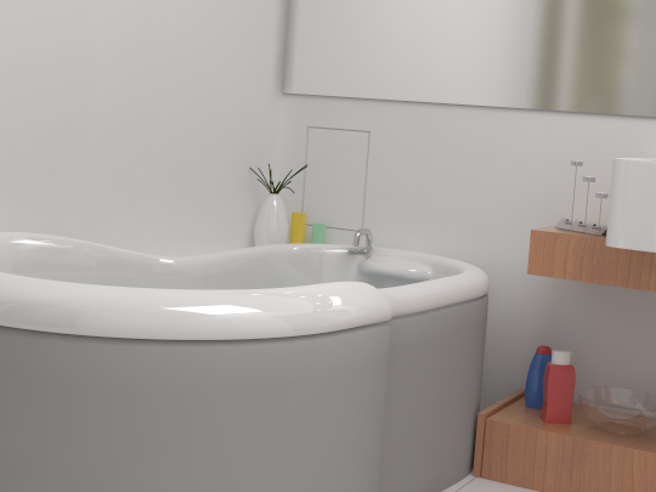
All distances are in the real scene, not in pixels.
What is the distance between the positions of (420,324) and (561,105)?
0.93 meters

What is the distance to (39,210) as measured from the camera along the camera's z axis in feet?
8.98

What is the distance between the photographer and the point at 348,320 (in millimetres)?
2013

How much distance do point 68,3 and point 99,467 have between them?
136 centimetres

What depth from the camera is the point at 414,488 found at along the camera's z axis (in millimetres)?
2760

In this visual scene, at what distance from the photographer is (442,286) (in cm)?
280

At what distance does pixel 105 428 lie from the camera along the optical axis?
1820 mm

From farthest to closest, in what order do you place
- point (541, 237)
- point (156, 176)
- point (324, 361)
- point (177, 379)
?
point (156, 176)
point (541, 237)
point (324, 361)
point (177, 379)

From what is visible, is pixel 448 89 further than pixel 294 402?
Yes

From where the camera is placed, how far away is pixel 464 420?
9.74 ft

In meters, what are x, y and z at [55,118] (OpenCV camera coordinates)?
(-0.69, -0.32, 2.74)

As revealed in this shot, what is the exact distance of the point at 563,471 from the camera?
9.57 feet

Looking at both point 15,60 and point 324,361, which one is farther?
point 15,60

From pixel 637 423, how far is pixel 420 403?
0.61 metres

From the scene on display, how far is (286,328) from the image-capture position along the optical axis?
6.23 feet

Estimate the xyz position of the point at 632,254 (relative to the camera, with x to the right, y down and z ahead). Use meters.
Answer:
(0.79, 0.02, 2.78)

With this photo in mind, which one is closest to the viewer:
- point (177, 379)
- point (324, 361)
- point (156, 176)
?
point (177, 379)

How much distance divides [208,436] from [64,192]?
116cm

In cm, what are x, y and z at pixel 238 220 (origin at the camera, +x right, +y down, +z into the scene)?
(-29, -8, 353)

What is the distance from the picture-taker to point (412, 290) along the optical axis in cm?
267

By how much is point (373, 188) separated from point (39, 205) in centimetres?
119

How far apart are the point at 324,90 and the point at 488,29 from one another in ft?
1.99
